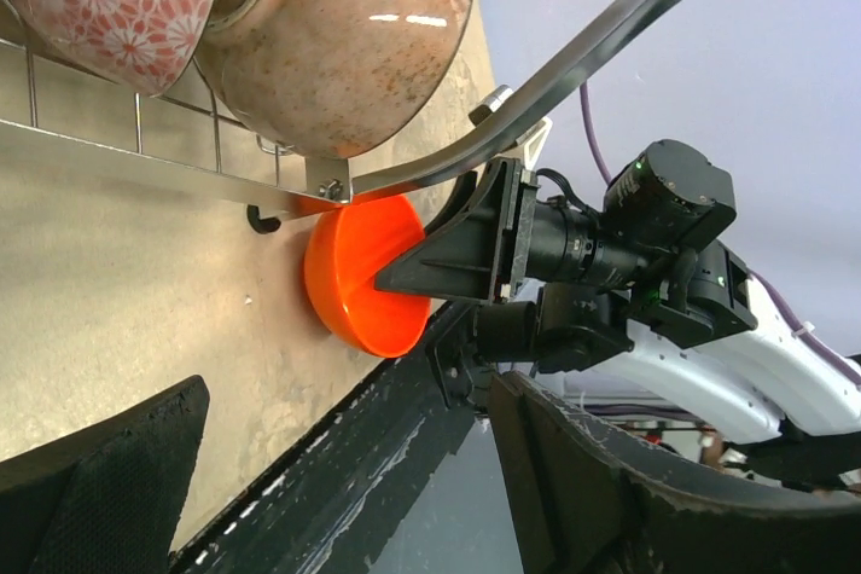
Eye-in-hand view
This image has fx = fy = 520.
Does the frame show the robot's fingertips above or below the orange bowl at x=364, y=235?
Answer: below
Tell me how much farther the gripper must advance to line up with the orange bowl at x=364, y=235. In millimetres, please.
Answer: about 180 millimetres
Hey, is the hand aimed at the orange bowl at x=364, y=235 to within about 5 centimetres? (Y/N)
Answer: N
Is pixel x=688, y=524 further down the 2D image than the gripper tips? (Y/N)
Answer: Y
